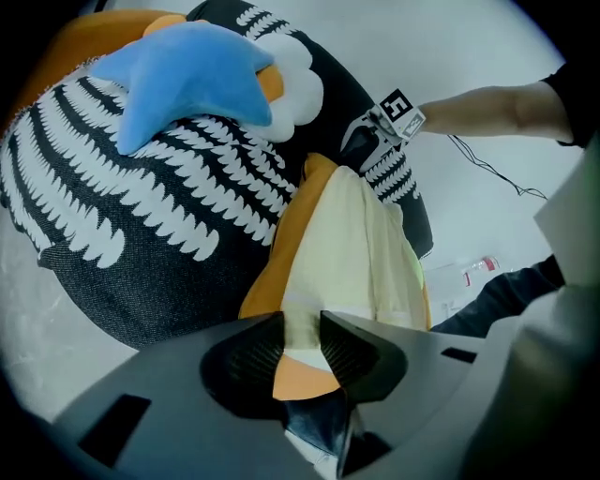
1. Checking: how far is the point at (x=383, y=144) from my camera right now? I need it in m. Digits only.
0.244
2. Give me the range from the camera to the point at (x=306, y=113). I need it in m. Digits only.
0.298
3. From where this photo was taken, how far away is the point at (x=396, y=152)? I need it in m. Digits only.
0.386
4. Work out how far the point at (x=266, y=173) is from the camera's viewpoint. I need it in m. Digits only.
0.259
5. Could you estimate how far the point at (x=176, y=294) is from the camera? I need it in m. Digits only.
0.117
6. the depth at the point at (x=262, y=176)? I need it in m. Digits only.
0.245
